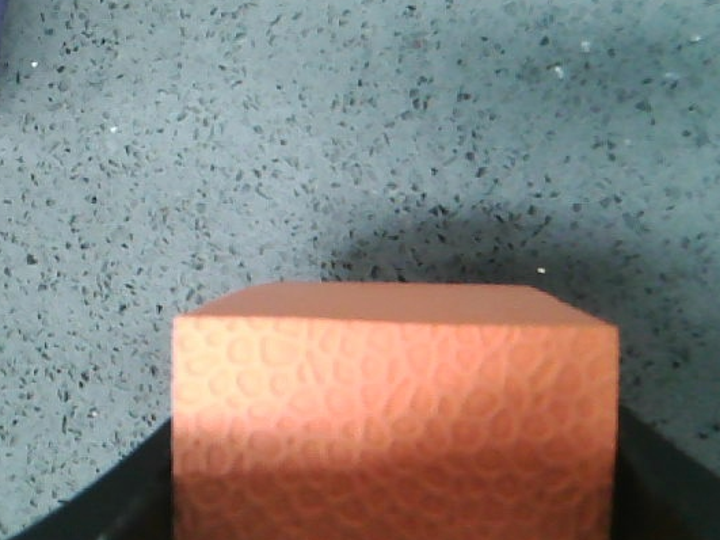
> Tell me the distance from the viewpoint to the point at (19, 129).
about 19.6 cm
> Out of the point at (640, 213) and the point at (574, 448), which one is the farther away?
the point at (640, 213)
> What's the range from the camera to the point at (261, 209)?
about 18.4 cm
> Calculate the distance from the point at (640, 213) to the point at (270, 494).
about 12.5 cm
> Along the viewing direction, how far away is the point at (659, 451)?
about 8.4 cm
